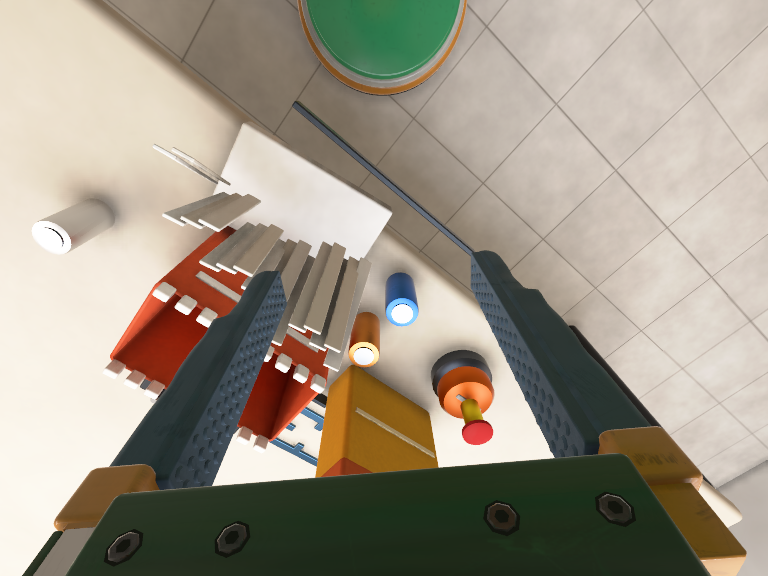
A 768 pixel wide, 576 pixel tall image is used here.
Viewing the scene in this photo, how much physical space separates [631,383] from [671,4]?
52.89 inches

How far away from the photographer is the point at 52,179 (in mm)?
507

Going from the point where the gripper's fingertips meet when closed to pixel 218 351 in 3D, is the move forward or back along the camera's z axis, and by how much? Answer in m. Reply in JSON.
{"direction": "back", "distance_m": 0.056}

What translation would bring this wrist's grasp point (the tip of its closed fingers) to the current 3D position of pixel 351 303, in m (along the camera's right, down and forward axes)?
(-0.030, 0.020, 0.228)

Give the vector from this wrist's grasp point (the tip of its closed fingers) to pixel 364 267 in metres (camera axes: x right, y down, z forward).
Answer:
(-0.019, -0.020, 0.283)

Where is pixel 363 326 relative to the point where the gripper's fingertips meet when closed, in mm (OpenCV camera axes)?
(-27, 60, 397)

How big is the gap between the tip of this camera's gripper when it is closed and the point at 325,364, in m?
0.211

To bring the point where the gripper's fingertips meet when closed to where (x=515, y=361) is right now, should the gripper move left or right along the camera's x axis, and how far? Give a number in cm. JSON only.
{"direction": "right", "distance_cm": 4.1}

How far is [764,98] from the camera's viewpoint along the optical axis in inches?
45.63

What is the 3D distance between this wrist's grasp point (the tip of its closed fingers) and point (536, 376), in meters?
0.087

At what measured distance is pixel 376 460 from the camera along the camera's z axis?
51.2 centimetres

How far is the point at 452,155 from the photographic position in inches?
47.77

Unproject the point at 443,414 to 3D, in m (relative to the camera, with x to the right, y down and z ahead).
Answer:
(0.108, 0.231, 0.707)

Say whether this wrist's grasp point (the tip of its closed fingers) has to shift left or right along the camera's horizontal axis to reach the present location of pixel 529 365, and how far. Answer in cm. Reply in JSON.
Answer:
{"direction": "right", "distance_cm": 4.2}

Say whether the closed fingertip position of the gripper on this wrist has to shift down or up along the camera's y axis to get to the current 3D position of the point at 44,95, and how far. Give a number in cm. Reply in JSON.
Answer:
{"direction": "up", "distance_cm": 22.6}

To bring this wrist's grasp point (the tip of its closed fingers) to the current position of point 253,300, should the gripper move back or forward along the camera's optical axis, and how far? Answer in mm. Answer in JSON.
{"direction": "back", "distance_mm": 27}

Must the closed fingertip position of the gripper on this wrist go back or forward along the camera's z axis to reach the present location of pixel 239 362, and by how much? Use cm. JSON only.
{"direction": "back", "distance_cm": 5.4}

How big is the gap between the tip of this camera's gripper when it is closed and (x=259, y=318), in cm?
5.4

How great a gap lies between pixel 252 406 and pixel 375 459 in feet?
0.571

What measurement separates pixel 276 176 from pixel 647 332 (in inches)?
63.13
